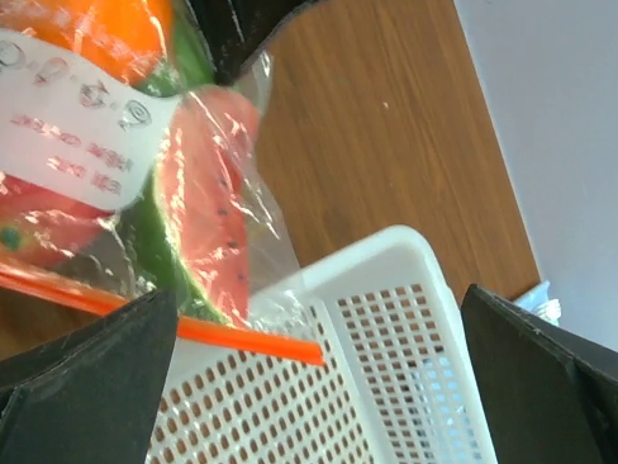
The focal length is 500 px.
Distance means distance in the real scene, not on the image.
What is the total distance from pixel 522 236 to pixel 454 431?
360 mm

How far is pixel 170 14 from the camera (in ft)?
0.775

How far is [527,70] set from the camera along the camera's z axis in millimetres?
618

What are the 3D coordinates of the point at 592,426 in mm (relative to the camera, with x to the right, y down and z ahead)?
(45, 31, 76)

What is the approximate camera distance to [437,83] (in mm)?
598

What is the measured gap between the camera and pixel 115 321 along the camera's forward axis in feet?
0.371

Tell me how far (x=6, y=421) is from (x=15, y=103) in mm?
153

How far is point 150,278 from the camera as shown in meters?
0.223

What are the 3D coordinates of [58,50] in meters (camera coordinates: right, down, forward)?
(-0.098, -0.071, 0.196)

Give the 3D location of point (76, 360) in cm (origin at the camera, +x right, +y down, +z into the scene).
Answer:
(-4.2, 2.3, 9.1)

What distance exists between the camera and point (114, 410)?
106 mm

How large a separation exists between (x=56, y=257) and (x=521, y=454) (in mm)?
180

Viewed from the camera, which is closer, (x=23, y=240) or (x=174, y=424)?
(x=23, y=240)

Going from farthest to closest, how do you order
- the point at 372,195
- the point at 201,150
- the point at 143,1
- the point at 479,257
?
the point at 479,257, the point at 372,195, the point at 201,150, the point at 143,1

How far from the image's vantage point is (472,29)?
0.655m

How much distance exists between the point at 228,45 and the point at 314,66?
0.695ft

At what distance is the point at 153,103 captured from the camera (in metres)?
0.224

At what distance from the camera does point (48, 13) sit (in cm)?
19.5

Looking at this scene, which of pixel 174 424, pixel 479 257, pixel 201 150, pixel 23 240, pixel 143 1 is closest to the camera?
pixel 23 240

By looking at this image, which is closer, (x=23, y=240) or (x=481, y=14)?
(x=23, y=240)

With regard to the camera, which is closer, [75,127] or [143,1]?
[75,127]

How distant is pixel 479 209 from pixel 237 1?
1.464 feet

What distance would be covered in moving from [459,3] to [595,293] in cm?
42.2
